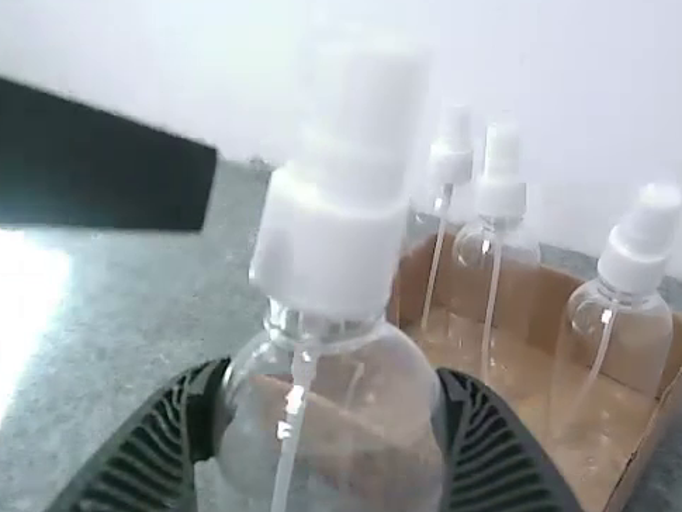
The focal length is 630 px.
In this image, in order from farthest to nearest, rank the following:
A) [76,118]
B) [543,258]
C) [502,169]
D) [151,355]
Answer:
1. [543,258]
2. [151,355]
3. [502,169]
4. [76,118]

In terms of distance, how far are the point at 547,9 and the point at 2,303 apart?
431 mm

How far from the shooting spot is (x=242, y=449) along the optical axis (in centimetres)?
11.2

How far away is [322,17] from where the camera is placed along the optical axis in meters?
0.541

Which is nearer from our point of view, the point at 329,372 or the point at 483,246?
the point at 329,372

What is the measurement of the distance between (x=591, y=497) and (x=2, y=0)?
2.761 feet

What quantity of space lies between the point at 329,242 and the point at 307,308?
0.043ft

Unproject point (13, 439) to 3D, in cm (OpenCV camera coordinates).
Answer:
(-17.2, 9.7, 33.9)

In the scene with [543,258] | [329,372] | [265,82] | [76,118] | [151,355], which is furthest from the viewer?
[265,82]

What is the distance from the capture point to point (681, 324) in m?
0.329

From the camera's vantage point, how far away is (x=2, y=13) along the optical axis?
2.610 ft

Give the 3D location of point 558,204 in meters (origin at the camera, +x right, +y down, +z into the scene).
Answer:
(0.170, -0.040, 0.491)

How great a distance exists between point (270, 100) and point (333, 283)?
540 millimetres

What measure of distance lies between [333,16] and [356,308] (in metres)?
0.482

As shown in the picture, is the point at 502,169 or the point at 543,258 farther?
the point at 543,258

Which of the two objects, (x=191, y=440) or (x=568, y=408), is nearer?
(x=191, y=440)

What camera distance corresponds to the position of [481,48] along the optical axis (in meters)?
0.475

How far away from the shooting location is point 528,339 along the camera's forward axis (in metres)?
0.385

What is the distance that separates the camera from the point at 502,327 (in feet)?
1.116

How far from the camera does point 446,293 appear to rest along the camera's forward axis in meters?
0.400

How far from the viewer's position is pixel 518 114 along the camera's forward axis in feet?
1.577

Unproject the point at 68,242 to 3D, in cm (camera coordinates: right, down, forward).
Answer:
(-22.2, -1.1, 52.3)

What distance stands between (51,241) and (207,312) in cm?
18.1
